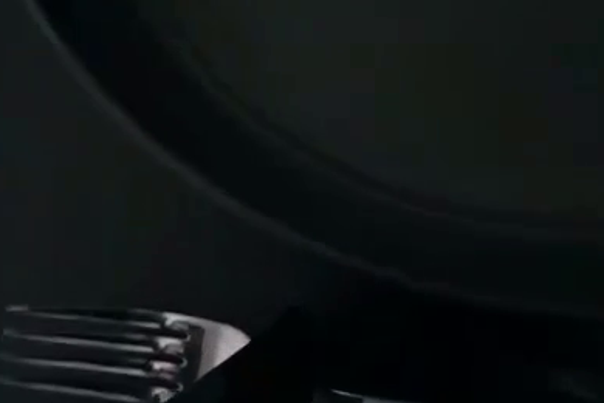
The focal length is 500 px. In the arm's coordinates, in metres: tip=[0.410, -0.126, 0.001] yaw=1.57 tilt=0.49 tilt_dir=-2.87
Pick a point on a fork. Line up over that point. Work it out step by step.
Fork: pixel (95, 349)
Going straight down, the gripper lands at: (400, 340)
Gap right in the picture ≈ -0.074 m
Gap up in the picture ≈ -0.002 m
Picture right, in the arm's axes = (cos(yaw), sin(yaw)) = (cos(1.57), sin(1.57)) = (0.001, 1.000)
Picture up, in the arm's axes = (-sin(yaw), cos(yaw)) = (-1.000, 0.001)
Move = gap right * picture right + gap up * picture up = -0.074 * (0.001, 1.000) + (-0.002) * (-1.000, 0.001) = (0.002, -0.074) m
Goal = tip + move = (0.410, -0.126) + (0.002, -0.074) = (0.412, -0.200) m
Distance to move = sqrt(0.002^2 + (-0.074)^2) = 0.074 m
Lined up to begin with (within 0.02 m)? 0.074 >= 0.02, so no
